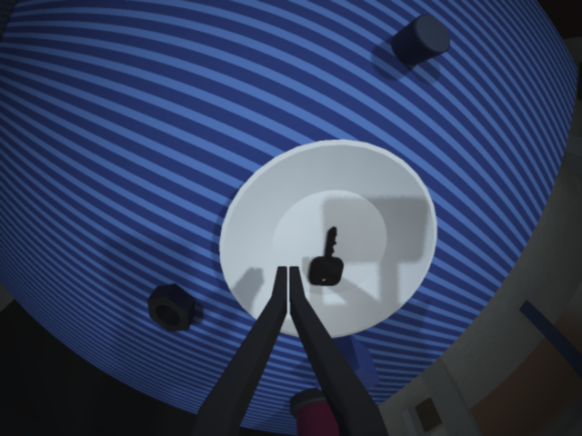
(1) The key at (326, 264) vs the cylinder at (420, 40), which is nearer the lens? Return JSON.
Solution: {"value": "cylinder"}
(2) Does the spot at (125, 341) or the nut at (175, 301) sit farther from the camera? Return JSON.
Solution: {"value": "spot at (125, 341)"}
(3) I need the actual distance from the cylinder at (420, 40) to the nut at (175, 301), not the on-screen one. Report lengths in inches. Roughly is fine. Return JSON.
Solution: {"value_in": 10}
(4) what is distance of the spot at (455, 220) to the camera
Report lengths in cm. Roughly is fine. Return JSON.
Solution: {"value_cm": 17}
